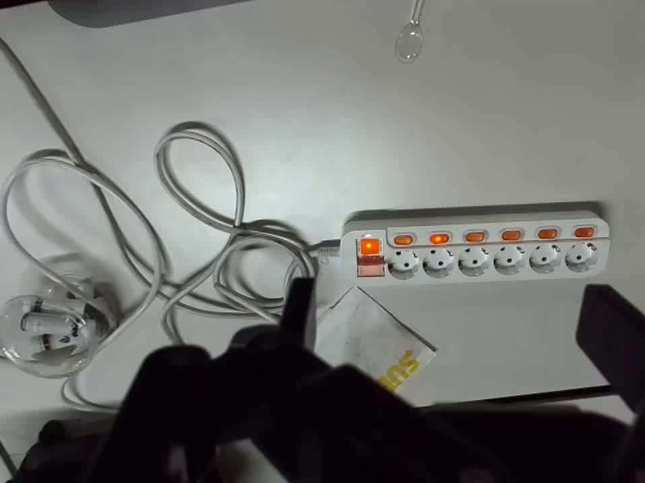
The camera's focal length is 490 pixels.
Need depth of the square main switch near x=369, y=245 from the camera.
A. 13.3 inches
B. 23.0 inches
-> B
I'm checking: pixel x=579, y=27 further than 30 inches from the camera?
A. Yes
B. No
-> B
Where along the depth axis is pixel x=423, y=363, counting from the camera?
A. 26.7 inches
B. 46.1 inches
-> A
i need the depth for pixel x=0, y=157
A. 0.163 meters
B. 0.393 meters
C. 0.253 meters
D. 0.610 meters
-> D
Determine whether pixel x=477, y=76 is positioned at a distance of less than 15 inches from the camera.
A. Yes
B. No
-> B
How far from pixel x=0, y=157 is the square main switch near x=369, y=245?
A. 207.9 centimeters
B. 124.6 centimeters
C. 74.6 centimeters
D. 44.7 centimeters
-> D
